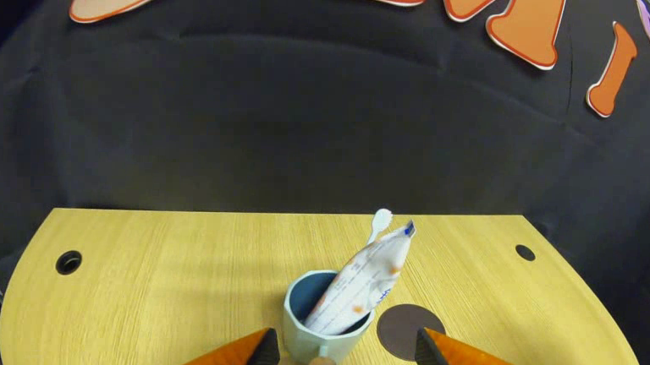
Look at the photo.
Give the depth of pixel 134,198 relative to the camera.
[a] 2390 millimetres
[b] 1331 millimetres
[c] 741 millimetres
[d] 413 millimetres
[d] 413 millimetres
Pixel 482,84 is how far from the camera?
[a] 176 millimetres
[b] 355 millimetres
[b] 355 millimetres
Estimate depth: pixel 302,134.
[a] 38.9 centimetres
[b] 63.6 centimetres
[a] 38.9 centimetres
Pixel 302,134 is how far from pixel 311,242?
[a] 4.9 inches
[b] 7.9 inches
[b] 7.9 inches
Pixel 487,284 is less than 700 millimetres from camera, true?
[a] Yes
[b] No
[a] Yes
